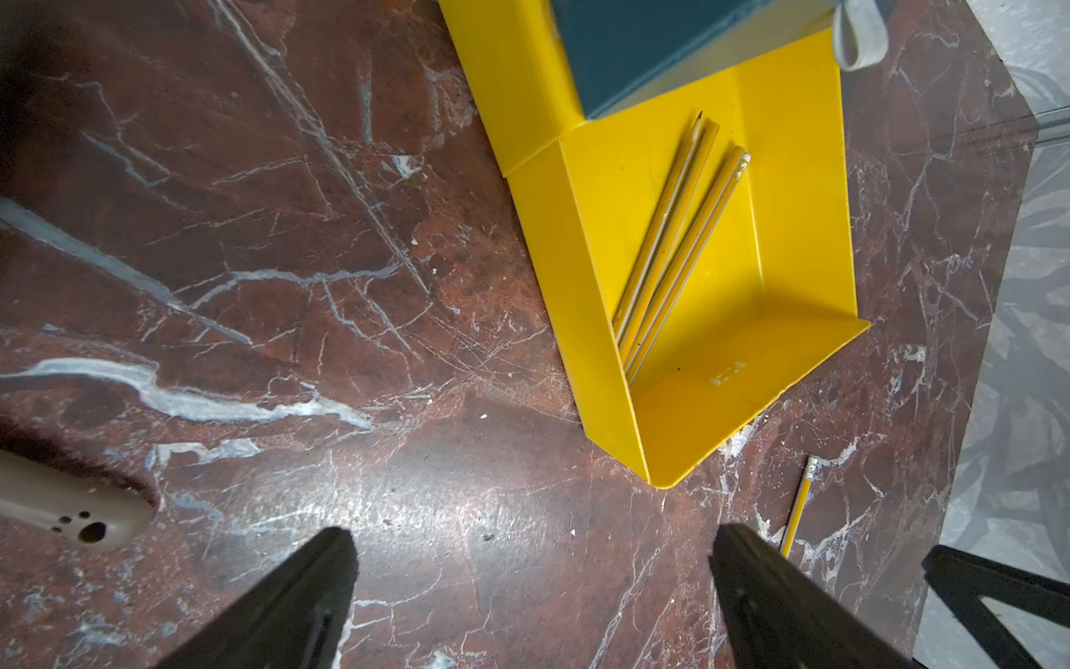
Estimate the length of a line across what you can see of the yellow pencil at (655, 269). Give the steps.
Real span ≈ 14.9 cm
Endpoints: (626, 351), (710, 122)
Span in pixels = √((710 - 626)² + (351 - 122)²) = 244 px
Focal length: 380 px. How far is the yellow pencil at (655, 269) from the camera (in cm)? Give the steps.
Depth = focal length · real span / span in pixels = 380 · 14.9 / 244 = 23.2 cm
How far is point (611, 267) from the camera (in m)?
0.226
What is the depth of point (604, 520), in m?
0.250
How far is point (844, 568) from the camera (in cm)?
39.6
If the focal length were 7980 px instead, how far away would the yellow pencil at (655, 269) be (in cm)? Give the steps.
Depth = focal length · real span / span in pixels = 7980 · 14.9 / 244 = 487.3 cm
